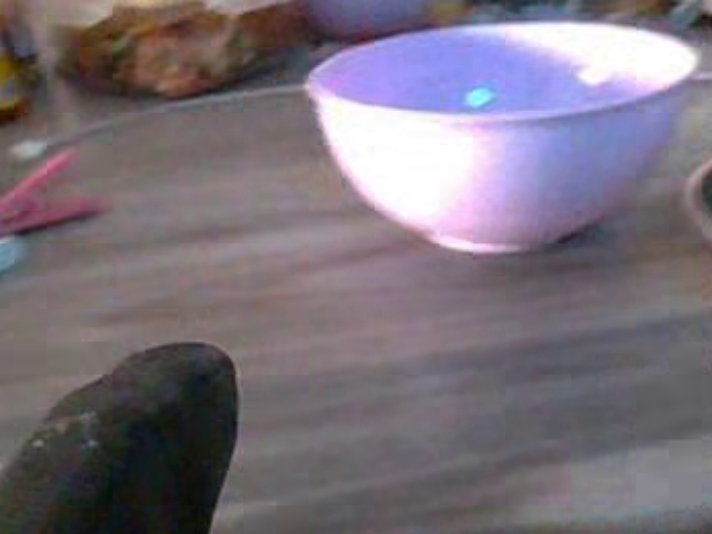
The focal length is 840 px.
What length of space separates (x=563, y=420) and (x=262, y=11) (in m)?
0.407

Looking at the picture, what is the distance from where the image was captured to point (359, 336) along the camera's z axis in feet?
0.907

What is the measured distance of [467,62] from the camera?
0.366 metres

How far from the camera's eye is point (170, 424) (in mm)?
81

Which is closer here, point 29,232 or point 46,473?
point 46,473

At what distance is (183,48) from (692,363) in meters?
0.410

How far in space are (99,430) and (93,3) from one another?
1.699 ft

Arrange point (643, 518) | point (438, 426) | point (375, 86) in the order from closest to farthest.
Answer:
1. point (643, 518)
2. point (438, 426)
3. point (375, 86)

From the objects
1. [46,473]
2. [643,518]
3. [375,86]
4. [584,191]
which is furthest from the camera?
[375,86]

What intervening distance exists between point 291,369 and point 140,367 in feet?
0.581

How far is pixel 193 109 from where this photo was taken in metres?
0.546

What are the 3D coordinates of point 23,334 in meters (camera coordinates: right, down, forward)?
(-0.116, 0.024, 0.306)

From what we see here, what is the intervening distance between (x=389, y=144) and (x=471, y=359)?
7.5 cm

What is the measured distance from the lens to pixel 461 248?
31.5 cm

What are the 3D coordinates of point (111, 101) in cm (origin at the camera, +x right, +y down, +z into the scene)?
(-16.0, -10.9, 58.4)

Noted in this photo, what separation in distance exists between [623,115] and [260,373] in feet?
0.453

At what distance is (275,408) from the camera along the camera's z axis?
24.7 cm

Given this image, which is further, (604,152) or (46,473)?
(604,152)

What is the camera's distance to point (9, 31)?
1.851ft

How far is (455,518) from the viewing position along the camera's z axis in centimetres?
20.3

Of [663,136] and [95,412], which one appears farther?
[663,136]

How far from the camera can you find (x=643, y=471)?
0.678 ft

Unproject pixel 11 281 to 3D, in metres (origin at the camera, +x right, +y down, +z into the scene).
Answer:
(-0.135, 0.006, 0.344)
